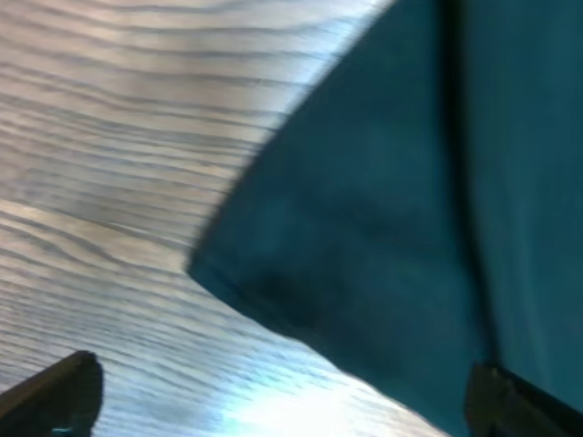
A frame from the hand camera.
Input: Tell me whether the jaws would still fall short of the garment at 460,224 once pushed 40 millimeters along their axis.
(A) No
(B) Yes
Output: (B) Yes
Input: gripper has to go right for the garment at 460,224?
(A) Yes
(B) No
Output: (A) Yes
